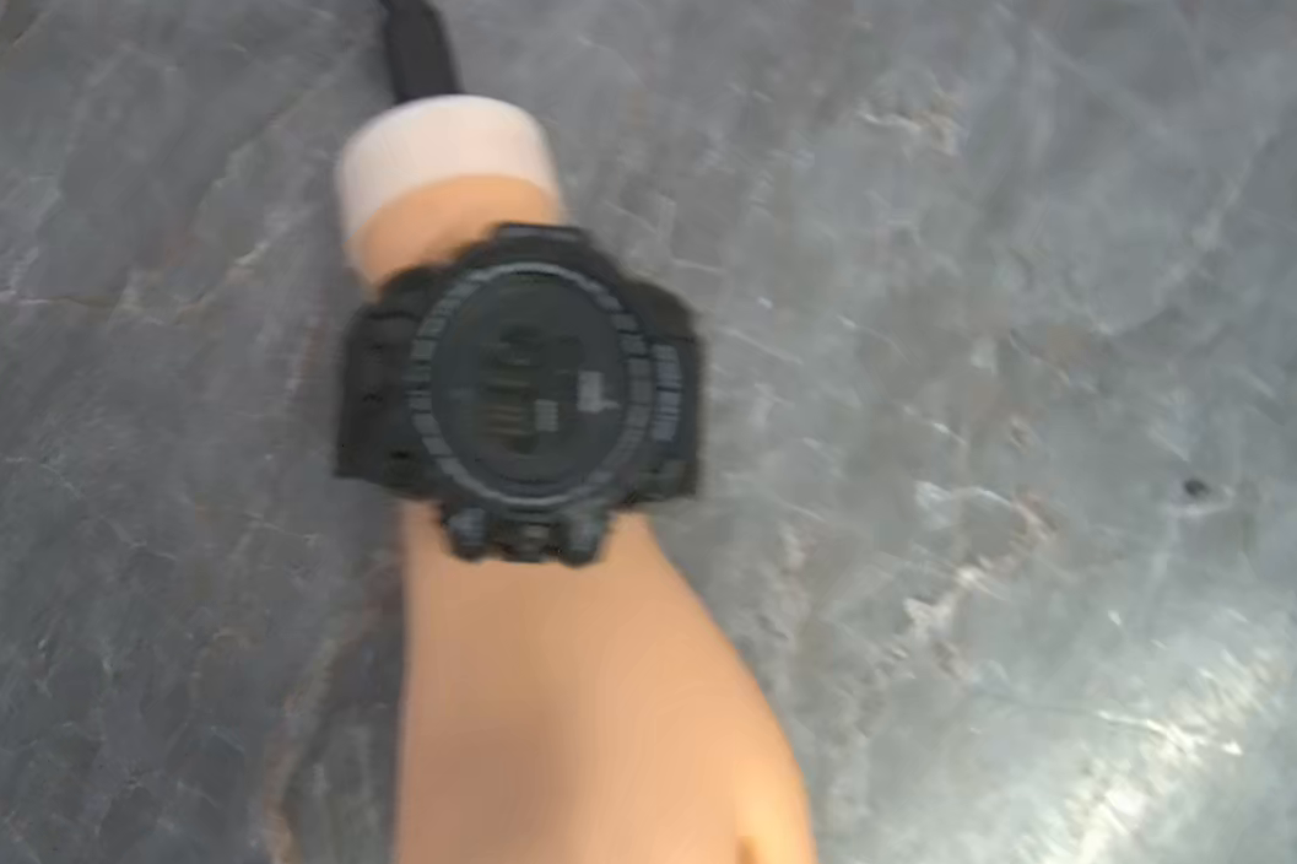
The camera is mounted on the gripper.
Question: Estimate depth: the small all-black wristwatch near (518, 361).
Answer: 13.4cm

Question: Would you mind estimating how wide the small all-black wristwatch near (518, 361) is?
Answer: 6.1cm

